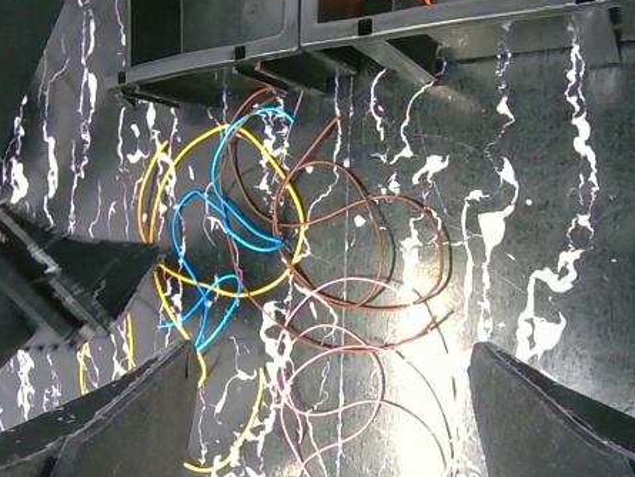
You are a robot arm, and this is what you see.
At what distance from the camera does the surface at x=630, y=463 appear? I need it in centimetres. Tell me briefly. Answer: About 6.7 centimeters.
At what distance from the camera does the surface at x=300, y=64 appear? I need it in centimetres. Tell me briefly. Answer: About 30.7 centimeters.
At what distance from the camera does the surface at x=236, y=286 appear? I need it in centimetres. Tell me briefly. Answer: About 39.0 centimeters.
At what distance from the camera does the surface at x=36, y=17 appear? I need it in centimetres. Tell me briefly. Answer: About 42.5 centimeters.
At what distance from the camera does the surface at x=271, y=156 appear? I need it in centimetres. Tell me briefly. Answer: About 37.3 centimeters.
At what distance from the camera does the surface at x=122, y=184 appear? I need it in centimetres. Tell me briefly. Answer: About 45.3 centimeters.
